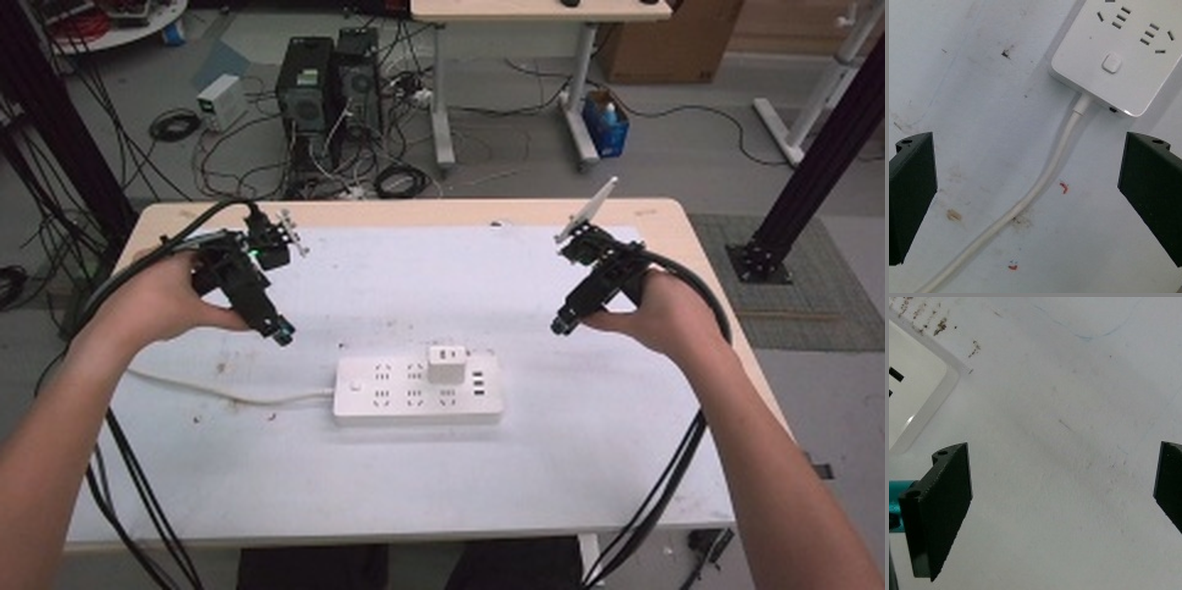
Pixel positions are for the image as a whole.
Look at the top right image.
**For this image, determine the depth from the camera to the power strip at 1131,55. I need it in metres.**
Looks like 0.216 metres.

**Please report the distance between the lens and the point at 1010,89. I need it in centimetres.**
Maybe 24.6 centimetres.

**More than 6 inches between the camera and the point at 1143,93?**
yes

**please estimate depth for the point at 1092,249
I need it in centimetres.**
About 26.3 centimetres.

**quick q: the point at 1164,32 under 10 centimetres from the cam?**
no

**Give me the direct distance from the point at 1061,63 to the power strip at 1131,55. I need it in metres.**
They're about 0.054 metres apart.

